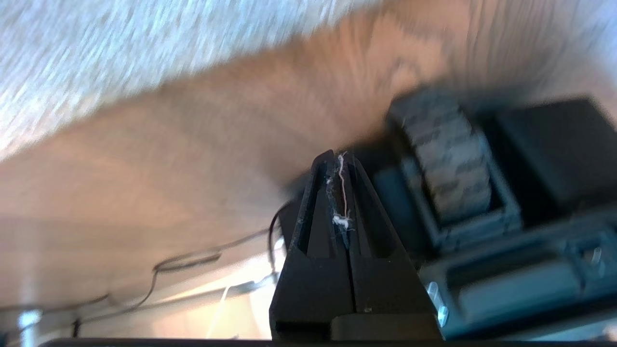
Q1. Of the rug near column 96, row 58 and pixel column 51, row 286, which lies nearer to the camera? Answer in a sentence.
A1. Between the rug near column 96, row 58 and pixel column 51, row 286, the one that comes first in depth is the rug near column 96, row 58.

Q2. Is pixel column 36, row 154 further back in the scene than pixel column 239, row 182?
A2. nope

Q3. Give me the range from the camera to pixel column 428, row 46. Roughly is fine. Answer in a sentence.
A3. Pixel column 428, row 46 has a depth from the camera of 301 millimeters.

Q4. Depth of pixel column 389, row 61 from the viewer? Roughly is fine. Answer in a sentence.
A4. Pixel column 389, row 61 lies at roughly 304 millimeters from the camera.

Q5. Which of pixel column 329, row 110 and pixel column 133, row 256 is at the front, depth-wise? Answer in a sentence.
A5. Comparing how far pixel column 329, row 110 and pixel column 133, row 256 are from the camera, the nearer is pixel column 329, row 110.

